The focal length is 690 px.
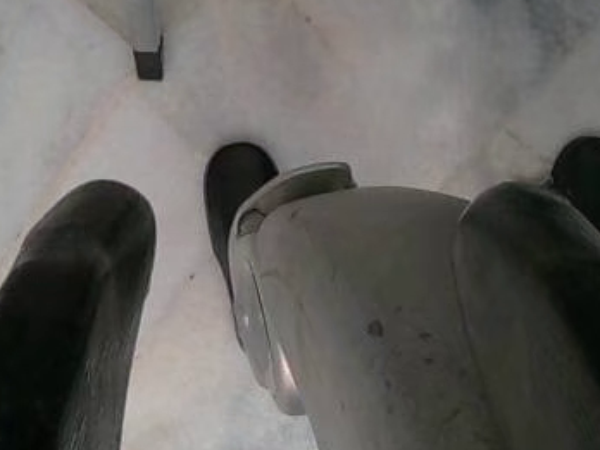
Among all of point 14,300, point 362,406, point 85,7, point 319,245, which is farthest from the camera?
point 85,7

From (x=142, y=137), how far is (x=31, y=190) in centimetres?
10.8

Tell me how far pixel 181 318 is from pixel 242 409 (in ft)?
0.34

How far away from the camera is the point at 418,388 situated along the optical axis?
0.423 feet

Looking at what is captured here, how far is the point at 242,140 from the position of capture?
24.07 inches

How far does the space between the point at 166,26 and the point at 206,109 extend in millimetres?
80

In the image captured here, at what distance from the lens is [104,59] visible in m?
0.58

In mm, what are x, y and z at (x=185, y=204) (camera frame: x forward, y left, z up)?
(612, 102, 19)

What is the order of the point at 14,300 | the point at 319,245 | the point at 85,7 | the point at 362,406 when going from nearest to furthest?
the point at 14,300 < the point at 362,406 < the point at 319,245 < the point at 85,7

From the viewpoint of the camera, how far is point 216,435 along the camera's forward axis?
2.107ft

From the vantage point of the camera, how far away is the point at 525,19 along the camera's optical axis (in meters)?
0.63

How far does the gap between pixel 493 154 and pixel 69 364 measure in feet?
2.03

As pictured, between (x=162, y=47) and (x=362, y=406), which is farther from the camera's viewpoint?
(x=162, y=47)

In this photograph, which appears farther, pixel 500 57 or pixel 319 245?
pixel 500 57

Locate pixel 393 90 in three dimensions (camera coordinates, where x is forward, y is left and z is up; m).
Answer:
(0.624, -0.084, 0.121)

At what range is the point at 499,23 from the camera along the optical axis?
0.63m

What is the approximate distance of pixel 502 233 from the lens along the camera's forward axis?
0.09 metres

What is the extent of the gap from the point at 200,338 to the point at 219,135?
184 mm

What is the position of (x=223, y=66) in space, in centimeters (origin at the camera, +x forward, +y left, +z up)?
(60.0, 6.8, 13.9)

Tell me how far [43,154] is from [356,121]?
27.8cm

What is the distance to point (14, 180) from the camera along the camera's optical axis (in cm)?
58.9

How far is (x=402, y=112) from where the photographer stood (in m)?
0.63

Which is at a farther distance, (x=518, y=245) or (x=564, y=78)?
(x=564, y=78)
